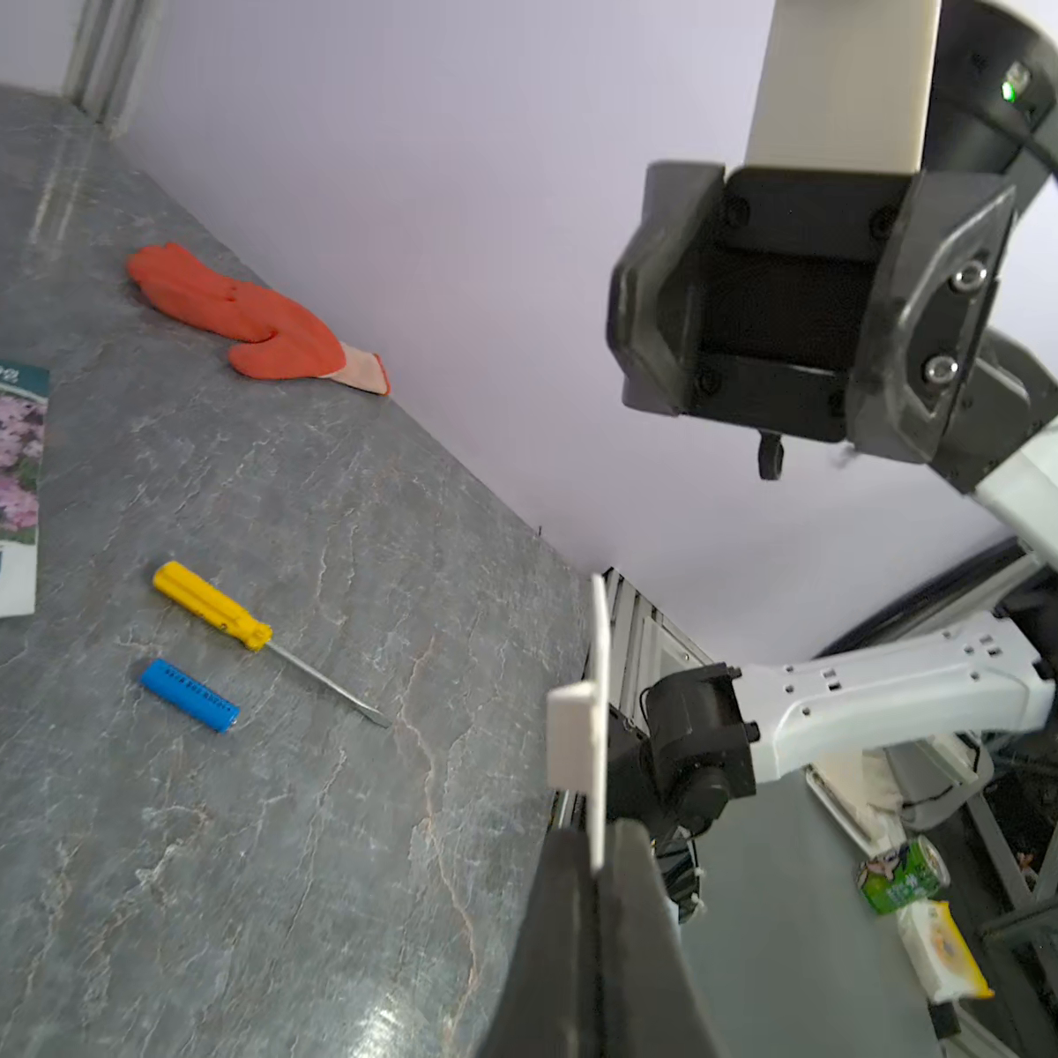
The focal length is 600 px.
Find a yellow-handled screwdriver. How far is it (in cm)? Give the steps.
Pixel: (181, 585)
Edge pixels: (158, 570), (382, 714)
Span in pixels = √((382 - 158)² + (714 - 570)²) = 266 px
Real span ≈ 15.2 cm
Depth = focal length · real span / span in pixels = 600 · 15.2 / 266 = 34.3 cm
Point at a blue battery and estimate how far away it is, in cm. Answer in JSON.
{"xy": [163, 681], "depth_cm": 30.5}
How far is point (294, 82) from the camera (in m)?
0.576
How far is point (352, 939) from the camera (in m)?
0.302
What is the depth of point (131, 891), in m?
0.256
